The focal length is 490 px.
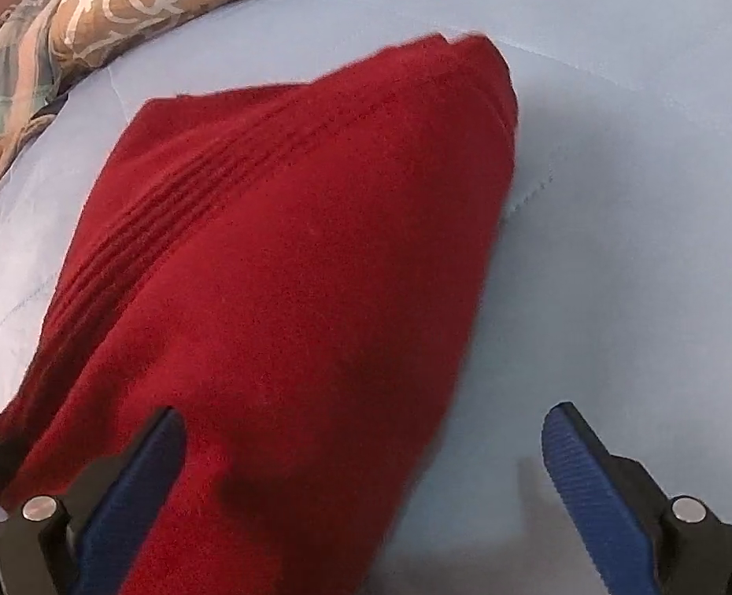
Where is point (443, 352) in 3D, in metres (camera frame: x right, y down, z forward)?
(0.024, 0.017, 0.151)

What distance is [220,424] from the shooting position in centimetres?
12.8

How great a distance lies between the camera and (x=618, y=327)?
0.159 m

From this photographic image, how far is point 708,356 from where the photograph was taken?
138 millimetres

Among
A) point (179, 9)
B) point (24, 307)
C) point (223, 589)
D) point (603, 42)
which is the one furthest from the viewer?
point (179, 9)

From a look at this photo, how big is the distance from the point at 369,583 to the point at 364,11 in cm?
44.3

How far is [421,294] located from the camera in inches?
5.81

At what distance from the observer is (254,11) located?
54.2 cm

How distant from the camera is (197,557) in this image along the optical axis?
114 millimetres

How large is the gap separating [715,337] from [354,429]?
129mm

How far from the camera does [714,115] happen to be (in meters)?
0.187

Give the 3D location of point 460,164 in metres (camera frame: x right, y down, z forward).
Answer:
(0.033, -0.046, 0.162)

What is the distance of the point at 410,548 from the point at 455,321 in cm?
7.8

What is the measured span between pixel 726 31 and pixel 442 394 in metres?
0.295

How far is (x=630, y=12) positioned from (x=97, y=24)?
0.816m

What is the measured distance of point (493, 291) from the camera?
0.189 m

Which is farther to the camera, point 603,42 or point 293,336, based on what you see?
point 603,42

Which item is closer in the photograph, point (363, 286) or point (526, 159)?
point (363, 286)

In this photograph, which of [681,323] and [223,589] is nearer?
[223,589]

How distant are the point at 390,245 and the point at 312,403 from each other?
5.2 cm

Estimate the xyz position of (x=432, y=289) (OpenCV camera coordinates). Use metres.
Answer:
(0.021, -0.003, 0.150)

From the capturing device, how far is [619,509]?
2.85 inches

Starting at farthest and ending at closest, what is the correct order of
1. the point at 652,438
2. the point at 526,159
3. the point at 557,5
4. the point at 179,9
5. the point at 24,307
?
1. the point at 179,9
2. the point at 24,307
3. the point at 557,5
4. the point at 526,159
5. the point at 652,438
